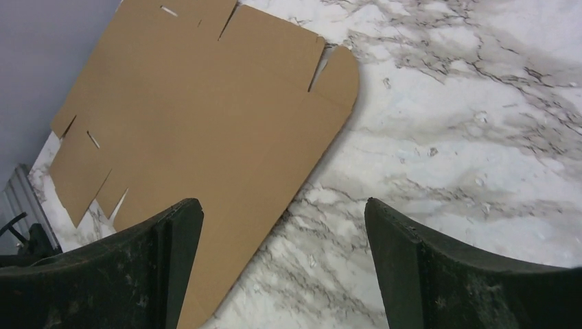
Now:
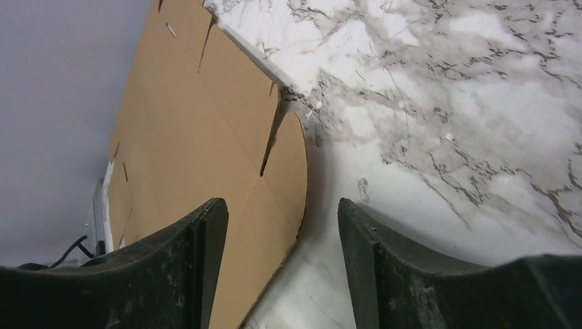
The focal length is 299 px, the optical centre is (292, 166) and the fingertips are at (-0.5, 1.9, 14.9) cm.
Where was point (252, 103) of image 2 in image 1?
[295, 50]
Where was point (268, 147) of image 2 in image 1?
[315, 73]
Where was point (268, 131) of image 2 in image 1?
[314, 65]
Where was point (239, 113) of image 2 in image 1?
[281, 59]
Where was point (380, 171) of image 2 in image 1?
[396, 71]
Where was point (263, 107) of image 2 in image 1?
[310, 50]
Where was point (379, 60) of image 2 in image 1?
[388, 23]
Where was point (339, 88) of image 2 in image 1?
[364, 37]
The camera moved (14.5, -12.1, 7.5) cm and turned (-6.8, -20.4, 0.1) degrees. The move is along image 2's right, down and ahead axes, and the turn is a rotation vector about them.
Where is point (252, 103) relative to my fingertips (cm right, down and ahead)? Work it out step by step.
Match in image 1: (295, 50)
Lens distortion: small
Corrected for the turn = (295, 50) rotated by (6.8, 20.4, -0.1) degrees = (410, -4)
Parallax in x = 410 − 252 = 158 px
Pixels from centre = 410 − 292 = 118 px
Depth = (focal length × move right − pixels from centre × move ahead) ÷ parallax = (299 × 14.5 − 118 × 7.5) ÷ 158 = (4335.5 − 885) ÷ 158 = 3450.5 ÷ 158 = 21.8 cm
Right of the camera = (x − centre x) × depth ÷ focal length = (252 − 292) × 21.8 ÷ 299 = -2.9 cm
Down from the camera = (y − centre y) × depth ÷ focal length = (103 − 166) × 21.8 ÷ 299 = -4.6 cm
From the fingertips = (right, down, depth) − fingertips = (-2.9, -4.6, 21.8) − (-0.5, 1.9, 14.9) = (-2.4, -6.5, 6.9) cm
Is that point where the fingertips would close? no
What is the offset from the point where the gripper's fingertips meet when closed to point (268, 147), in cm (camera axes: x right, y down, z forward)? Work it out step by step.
Match in image 1: (315, 73)
Lens distortion: small
Corrected for the turn = (315, 73) rotated by (6.8, 20.4, -0.1) degrees = (434, 20)
Parallax in x = 434 − 268 = 166 px
Pixels from centre = 434 − 292 = 142 px
Depth = (focal length × move right − pixels from centre × move ahead) ÷ parallax = (299 × 14.5 − 142 × 7.5) ÷ 166 = (4335.5 − 1065) ÷ 166 = 3270.5 ÷ 166 = 19.7 cm
Right of the camera = (x − centre x) × depth ÷ focal length = (268 − 292) × 19.7 ÷ 299 = -1.6 cm
Down from the camera = (y − centre y) × depth ÷ focal length = (147 − 166) × 19.7 ÷ 299 = -1.3 cm
From the fingertips = (right, down, depth) − fingertips = (-1.6, -1.3, 19.7) − (-0.5, 1.9, 14.9) = (-1.1, -3.2, 4.8) cm
Is that point where the fingertips would close? no
